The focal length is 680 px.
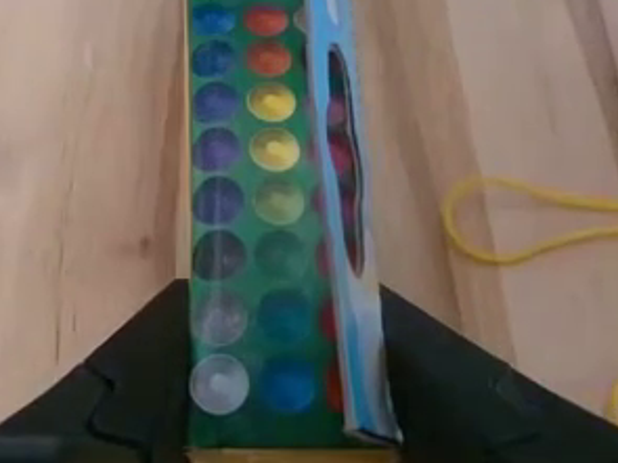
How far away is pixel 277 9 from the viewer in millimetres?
105

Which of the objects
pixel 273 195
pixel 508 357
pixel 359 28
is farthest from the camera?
pixel 359 28

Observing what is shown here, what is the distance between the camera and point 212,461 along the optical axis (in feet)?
0.278

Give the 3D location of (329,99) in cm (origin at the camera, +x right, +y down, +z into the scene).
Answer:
(0.3, -1.9, 9.9)

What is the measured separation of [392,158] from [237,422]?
0.149 meters

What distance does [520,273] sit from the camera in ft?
0.668

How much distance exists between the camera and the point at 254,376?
0.270ft

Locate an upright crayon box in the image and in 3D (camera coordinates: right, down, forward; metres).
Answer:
(277, 208), at (-0.004, -0.003, 0.091)

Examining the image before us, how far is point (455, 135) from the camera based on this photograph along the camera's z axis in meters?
0.224

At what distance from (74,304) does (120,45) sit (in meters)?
0.097

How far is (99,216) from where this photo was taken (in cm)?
19.9

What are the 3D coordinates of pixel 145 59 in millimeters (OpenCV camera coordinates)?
(-57, -60, 228)

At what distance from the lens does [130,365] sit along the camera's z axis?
7.3cm

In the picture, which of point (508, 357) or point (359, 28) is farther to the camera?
point (359, 28)

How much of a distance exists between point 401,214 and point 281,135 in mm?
117

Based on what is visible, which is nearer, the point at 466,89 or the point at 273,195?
the point at 273,195

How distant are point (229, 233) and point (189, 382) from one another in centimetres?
2.0

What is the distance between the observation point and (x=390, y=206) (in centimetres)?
21.0
